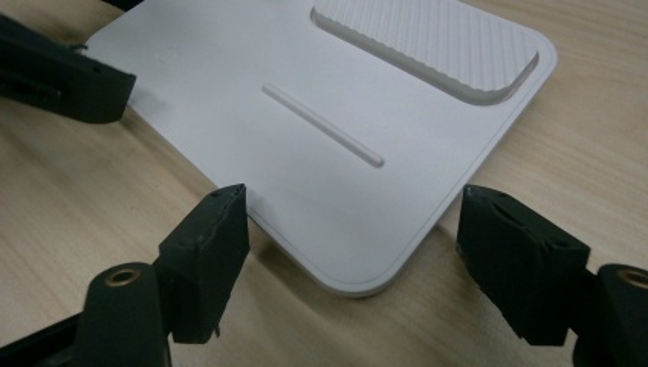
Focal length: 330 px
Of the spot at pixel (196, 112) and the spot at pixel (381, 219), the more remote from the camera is the spot at pixel (196, 112).
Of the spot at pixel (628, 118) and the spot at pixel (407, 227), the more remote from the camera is the spot at pixel (628, 118).
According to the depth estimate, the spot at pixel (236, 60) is twelve centimetres from the camera.
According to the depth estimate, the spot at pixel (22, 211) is thirteen centimetres from the camera.
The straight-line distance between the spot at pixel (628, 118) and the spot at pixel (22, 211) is twenty-three centimetres.
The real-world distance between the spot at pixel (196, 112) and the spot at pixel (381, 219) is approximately seven centimetres.
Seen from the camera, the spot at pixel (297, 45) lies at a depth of twelve centimetres.
